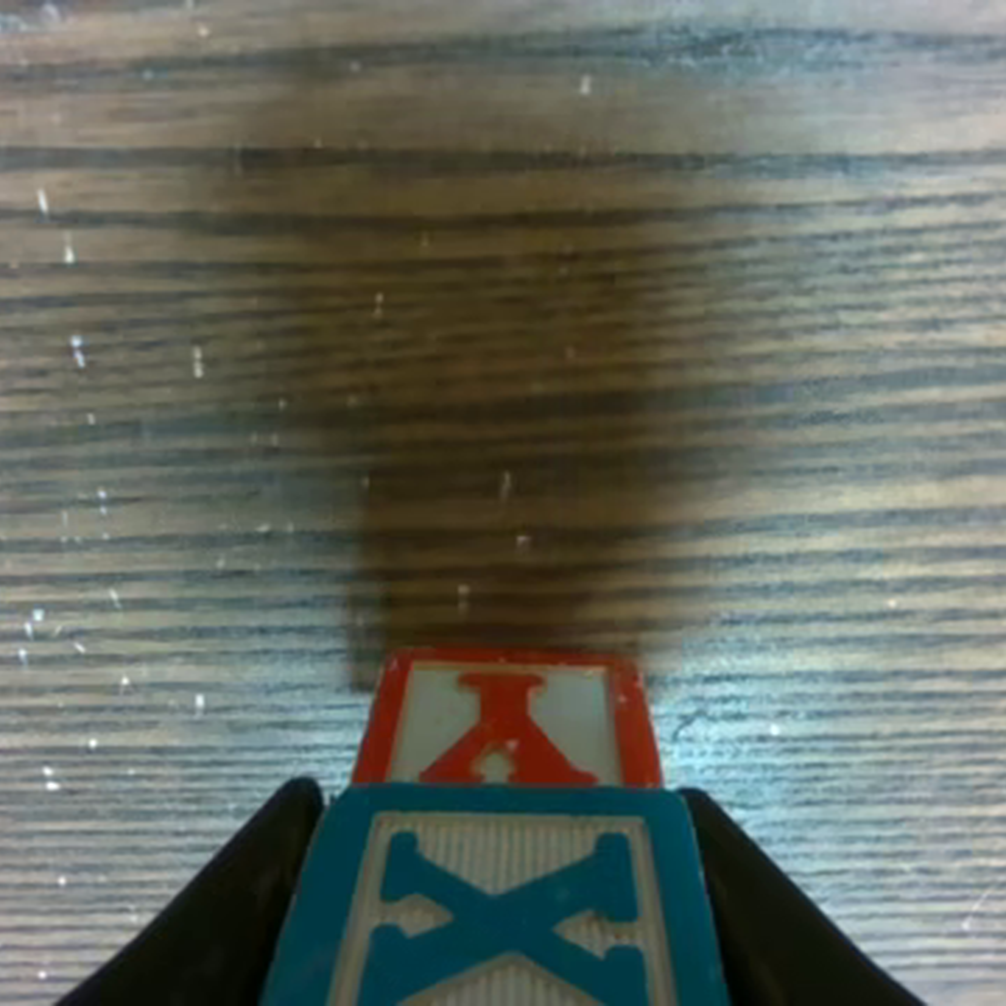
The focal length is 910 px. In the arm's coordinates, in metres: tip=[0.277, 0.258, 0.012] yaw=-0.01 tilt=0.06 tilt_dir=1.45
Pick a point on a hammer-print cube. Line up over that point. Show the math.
Hammer-print cube: at (484, 892)
Spot straight below the gripper: (515, 723)
Gap right in the image ≈ -0.002 m
Gap up in the image ≈ 0.016 m, ignoring height (the point only appears below the landing spot because of the viewpoint)
Image right, in the arm's axes = (cos(yaw), sin(yaw)) = (cos(-0.01), sin(-0.01)) = (1.000, -0.010)
Image up, in the arm's axes = (-sin(yaw), cos(yaw)) = (0.010, 1.000)
Move = gap right × image right + gap up × image up = -0.002 × (1.000, -0.010) + 0.016 × (0.010, 1.000) = (-0.002, 0.016) m
Target = tip + move = (0.277, 0.258) + (-0.002, 0.016) = (0.275, 0.274) m
Distance to move = √((-0.002)² + 0.016²) = 0.016 m
Lined up before the move (within 0.02 m)? 0.016 < 0.02, so yes
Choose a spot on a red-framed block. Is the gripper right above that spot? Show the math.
Red-framed block: at (521, 716)
Spot straight below the gripper: (515, 723)
Gap right in the image ≈ 0.001 m
Gap up in the image ≈ 0.012 m
Image right, in the arm's axes = (cos(yaw), sin(yaw)) = (cos(-0.01), sin(-0.01)) = (1.000, -0.010)
Image up, in the arm's axes = (-sin(yaw), cos(yaw)) = (0.010, 1.000)
Move = gap right × image right + gap up × image up = 0.001 × (1.000, -0.010) + 0.012 × (0.010, 1.000) = (0.001, 0.012) m
Target = tip + move = (0.277, 0.258) + (0.001, 0.012) = (0.278, 0.270) m
Distance to move = √(0.001² + 0.012²) = 0.012 m
Lined up (within 0.02 m)? 0.012 < 0.02, so yes
